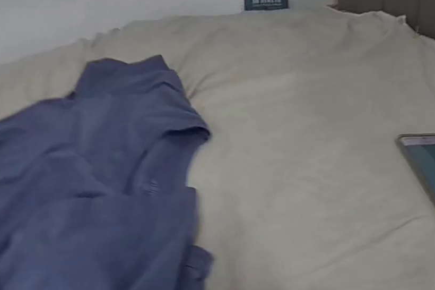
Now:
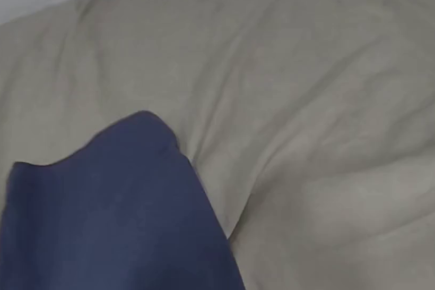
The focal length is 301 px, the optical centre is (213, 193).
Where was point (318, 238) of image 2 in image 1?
[224, 98]
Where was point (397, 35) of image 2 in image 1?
[291, 38]
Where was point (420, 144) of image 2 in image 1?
[284, 71]
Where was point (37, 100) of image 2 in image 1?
[73, 81]
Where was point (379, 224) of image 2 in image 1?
[254, 93]
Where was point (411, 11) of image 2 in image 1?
[310, 27]
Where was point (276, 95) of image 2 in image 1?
[209, 64]
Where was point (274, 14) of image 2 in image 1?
[215, 37]
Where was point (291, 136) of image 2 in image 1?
[214, 74]
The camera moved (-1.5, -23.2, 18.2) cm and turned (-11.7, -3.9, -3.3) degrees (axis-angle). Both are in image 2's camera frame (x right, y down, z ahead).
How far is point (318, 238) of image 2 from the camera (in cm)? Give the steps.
In image 1: (224, 98)
Lens distortion: too large to triangulate
Depth ≈ 17.8 cm
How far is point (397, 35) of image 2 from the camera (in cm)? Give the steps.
In image 1: (291, 38)
Lens distortion: too large to triangulate
Depth ≈ 32.3 cm
